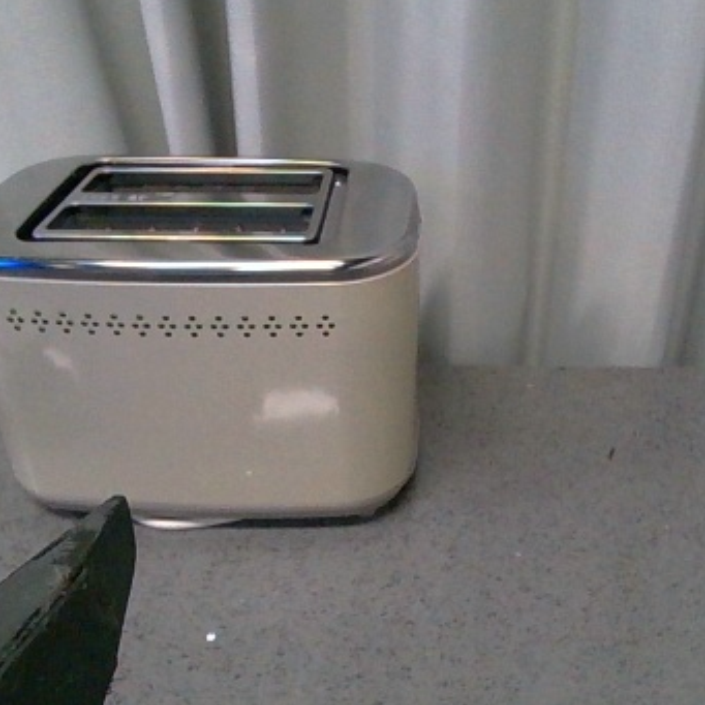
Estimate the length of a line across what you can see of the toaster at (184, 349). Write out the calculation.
Real size ~ 22.1 cm
Opposite edges: (184, 160), (184, 524)
Size in pixels = 524 - 160 = 364 px
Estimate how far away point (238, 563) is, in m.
0.472
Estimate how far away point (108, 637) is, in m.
0.091
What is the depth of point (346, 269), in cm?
40.5
